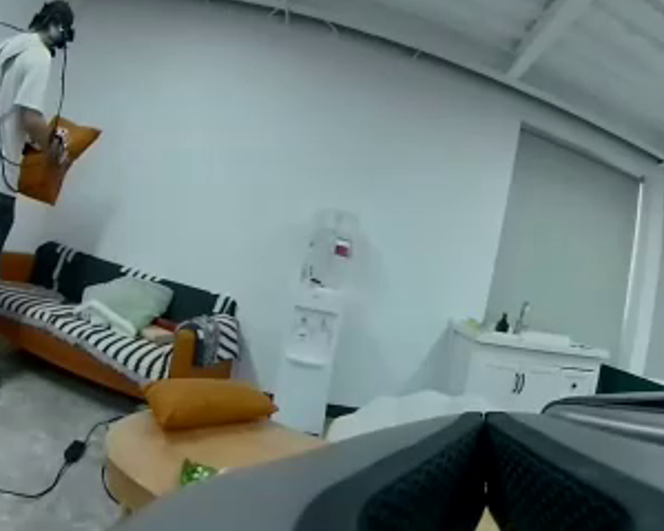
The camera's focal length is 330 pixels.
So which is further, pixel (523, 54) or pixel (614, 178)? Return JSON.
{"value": "pixel (614, 178)"}
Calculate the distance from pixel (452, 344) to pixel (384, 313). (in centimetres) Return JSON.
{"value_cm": 49}
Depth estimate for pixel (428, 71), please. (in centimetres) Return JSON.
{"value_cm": 222}
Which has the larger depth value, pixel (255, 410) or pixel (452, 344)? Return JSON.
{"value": "pixel (452, 344)"}
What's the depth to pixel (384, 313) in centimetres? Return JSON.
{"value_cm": 219}
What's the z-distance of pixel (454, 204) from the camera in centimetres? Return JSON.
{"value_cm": 217}
